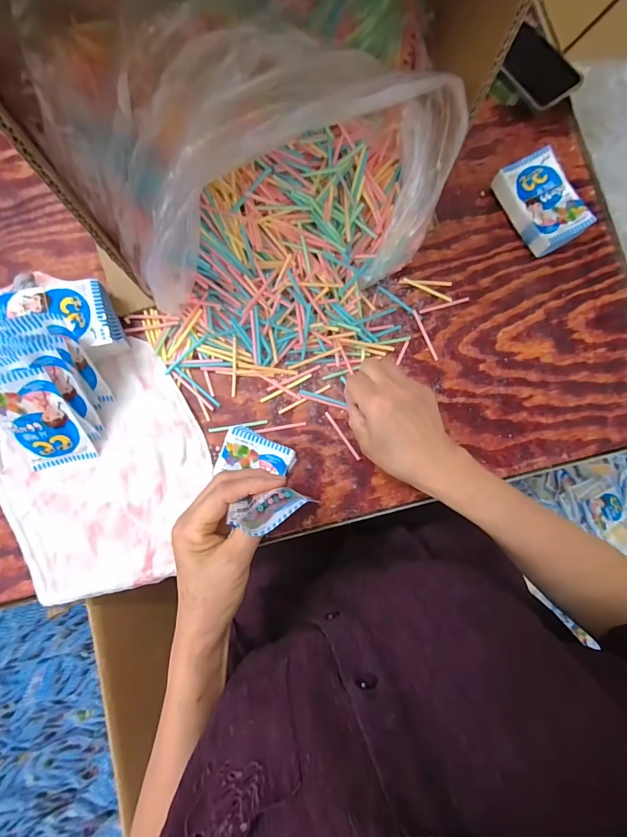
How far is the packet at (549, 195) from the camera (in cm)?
46.0
